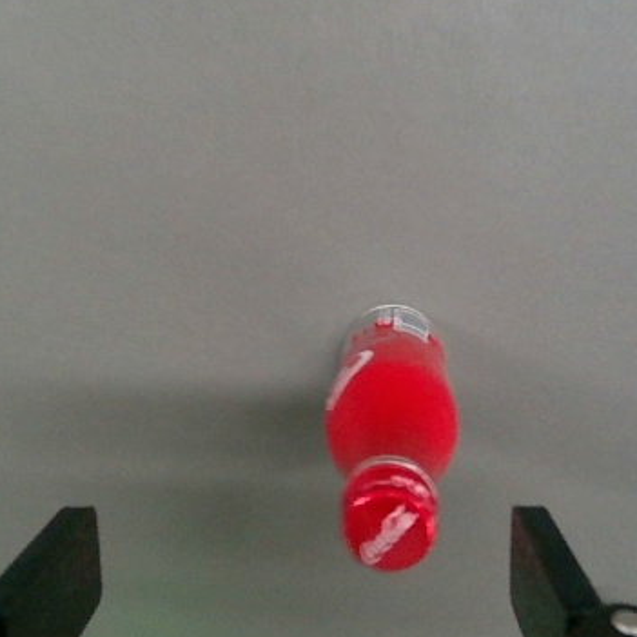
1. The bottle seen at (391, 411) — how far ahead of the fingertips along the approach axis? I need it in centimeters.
Around 8.3 cm to go.
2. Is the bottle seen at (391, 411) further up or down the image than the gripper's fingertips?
The bottle seen at (391, 411) is further up in the image.
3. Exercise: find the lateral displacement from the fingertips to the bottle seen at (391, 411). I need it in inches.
Looks like 1.0 in to the right.
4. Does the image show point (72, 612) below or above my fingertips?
Point (72, 612) appears below the fingertips in the image.
